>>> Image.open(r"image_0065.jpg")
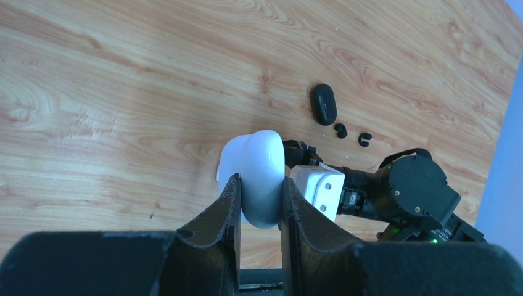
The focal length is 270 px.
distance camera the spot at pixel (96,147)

0.297 m

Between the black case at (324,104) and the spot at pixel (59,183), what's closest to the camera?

The spot at pixel (59,183)

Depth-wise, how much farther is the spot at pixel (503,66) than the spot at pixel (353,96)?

0.252 m

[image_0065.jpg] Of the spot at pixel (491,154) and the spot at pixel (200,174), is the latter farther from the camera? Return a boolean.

False

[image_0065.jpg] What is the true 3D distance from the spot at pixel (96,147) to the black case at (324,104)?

0.312 m

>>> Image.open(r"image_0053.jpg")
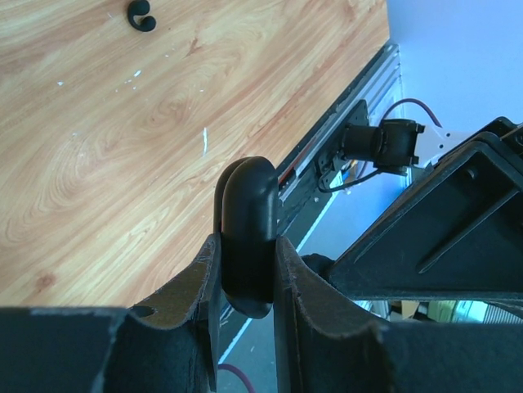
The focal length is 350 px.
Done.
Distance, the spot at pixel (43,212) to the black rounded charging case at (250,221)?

0.226 m

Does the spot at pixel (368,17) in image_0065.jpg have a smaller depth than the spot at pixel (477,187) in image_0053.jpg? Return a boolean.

False

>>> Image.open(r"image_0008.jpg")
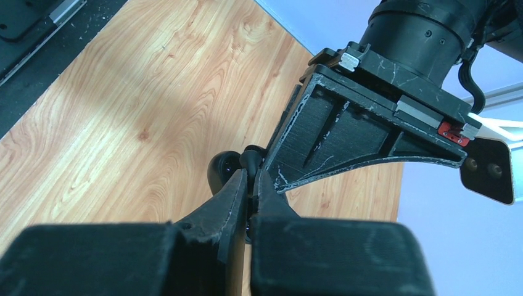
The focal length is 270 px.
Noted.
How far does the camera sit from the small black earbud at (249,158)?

0.152 m

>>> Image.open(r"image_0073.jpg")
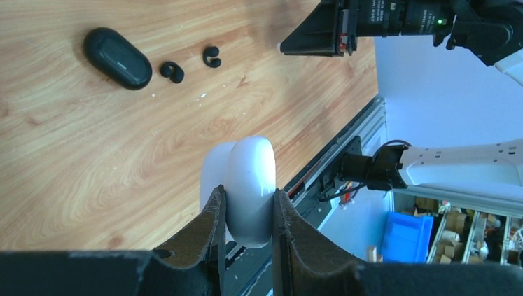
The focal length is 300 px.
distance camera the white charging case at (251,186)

0.130 m

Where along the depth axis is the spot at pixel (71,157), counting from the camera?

0.273 m

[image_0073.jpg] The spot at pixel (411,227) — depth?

0.966 m

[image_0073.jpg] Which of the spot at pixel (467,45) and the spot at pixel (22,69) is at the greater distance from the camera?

The spot at pixel (467,45)

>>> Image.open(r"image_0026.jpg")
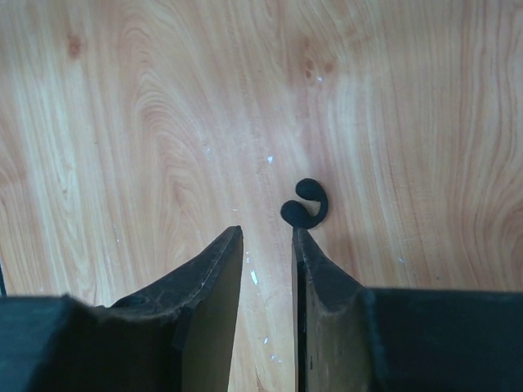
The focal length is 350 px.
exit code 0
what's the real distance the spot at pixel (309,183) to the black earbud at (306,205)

0.013 m

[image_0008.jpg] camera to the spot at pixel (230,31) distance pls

0.469 m

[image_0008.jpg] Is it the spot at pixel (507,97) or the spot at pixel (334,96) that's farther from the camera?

The spot at pixel (507,97)

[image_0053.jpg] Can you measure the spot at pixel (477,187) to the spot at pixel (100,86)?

0.286 m

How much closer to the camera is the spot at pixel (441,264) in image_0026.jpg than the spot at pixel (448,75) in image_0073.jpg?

0.597 m

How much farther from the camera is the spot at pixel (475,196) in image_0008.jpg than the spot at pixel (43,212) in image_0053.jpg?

0.264 m

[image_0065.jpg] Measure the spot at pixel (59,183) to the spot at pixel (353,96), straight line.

0.441 m

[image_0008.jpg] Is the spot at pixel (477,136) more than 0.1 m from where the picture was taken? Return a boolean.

True

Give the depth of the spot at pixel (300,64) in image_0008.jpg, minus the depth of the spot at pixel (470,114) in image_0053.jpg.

-0.263 m

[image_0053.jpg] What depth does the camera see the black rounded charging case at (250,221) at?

0.131 m

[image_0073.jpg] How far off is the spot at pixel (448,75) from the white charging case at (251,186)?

0.820 m

